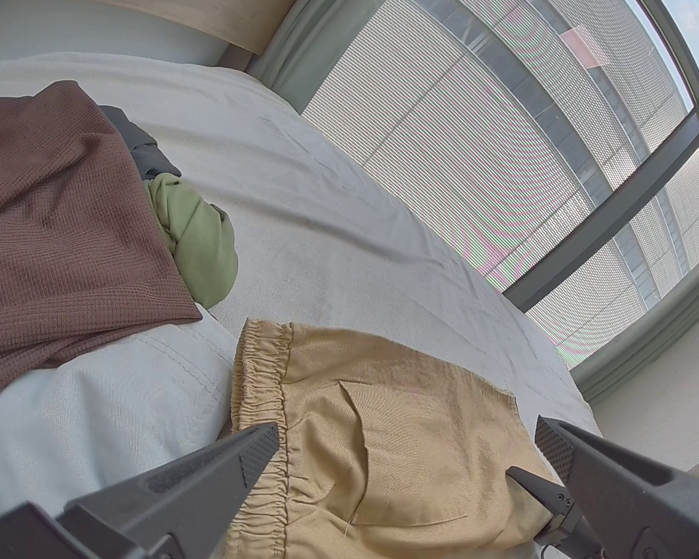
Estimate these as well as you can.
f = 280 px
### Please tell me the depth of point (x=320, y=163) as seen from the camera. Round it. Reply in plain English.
Looks like 0.68 m.

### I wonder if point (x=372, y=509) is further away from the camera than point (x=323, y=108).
No

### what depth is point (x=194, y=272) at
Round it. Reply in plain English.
It's roughly 0.20 m from the lens.

